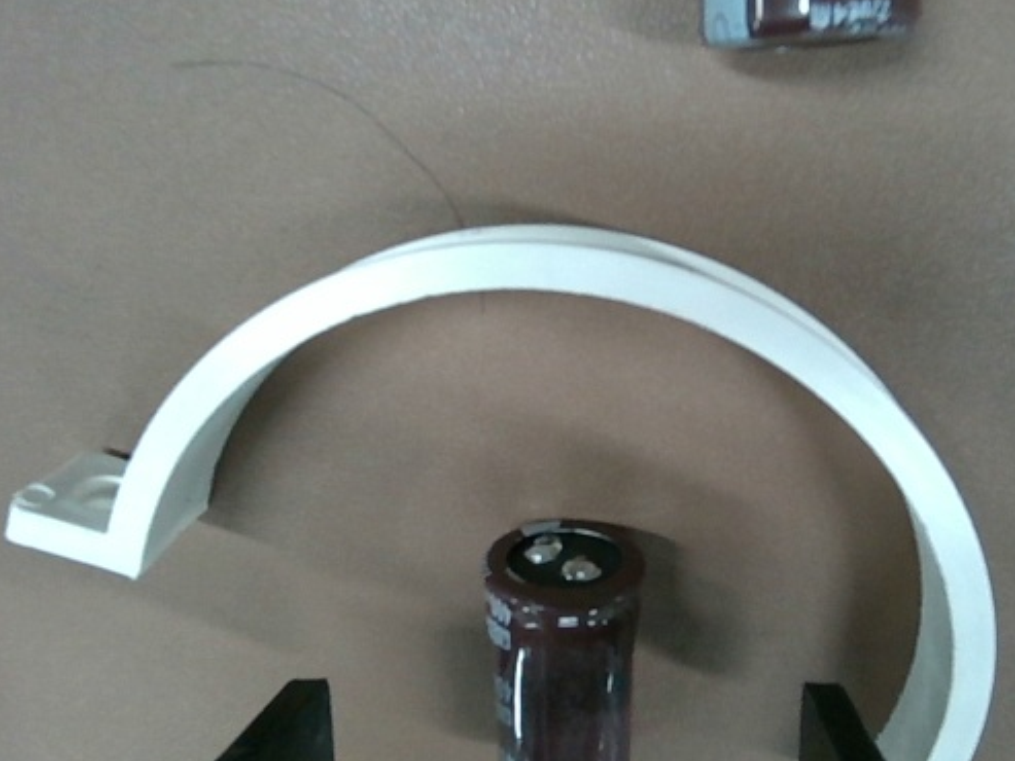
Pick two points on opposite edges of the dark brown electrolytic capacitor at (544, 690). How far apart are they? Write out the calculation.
Actual span ≈ 2.5 cm
Edges: (497, 690), (631, 690)
Span in the image = 631 − 497 = 134 px
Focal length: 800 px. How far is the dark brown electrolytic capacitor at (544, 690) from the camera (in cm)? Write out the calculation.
Depth = focal length × actual span / span in the image = 800 × 2.5 / 134 = 14.9 cm
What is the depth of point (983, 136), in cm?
12.8
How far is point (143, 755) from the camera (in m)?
0.193
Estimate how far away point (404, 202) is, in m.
0.139
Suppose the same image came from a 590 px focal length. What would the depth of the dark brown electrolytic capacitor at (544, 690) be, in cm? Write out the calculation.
Depth = focal length × actual span / span in the image = 590 × 2.5 / 134 = 11.0 cm
